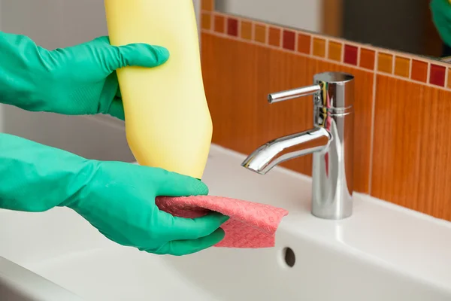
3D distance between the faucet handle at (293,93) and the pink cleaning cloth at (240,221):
0.2 meters
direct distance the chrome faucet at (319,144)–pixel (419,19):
0.2 meters
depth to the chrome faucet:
1.3 meters
